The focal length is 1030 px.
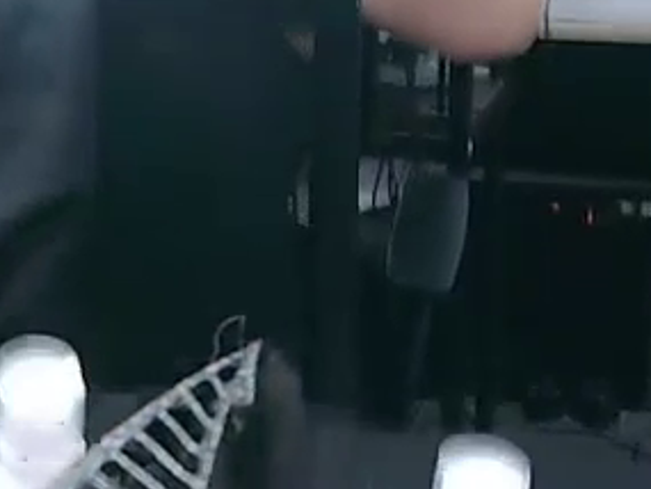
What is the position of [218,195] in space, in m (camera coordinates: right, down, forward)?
(-0.073, -0.034, 0.712)

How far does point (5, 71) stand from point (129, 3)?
82 millimetres

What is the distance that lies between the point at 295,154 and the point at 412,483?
1.244 feet

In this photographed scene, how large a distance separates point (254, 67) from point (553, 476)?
0.378 metres

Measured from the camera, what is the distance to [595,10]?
1549mm

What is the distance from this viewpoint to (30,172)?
23.89 inches

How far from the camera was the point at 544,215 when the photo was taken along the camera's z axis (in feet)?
4.941

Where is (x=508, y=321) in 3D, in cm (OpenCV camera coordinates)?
(28.1, 11.8, 158.3)

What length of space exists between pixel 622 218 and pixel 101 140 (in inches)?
41.21

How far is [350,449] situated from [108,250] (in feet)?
0.932

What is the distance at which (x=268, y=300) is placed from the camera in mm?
782

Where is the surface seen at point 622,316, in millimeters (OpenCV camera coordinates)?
(446, 108, 1542)

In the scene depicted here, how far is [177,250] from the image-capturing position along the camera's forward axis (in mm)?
705

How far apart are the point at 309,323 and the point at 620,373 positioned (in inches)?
35.73

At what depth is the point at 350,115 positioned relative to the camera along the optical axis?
2.438 feet

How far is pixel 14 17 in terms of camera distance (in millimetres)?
615

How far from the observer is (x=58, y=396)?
21.5 centimetres

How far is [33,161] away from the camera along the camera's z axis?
0.607 metres
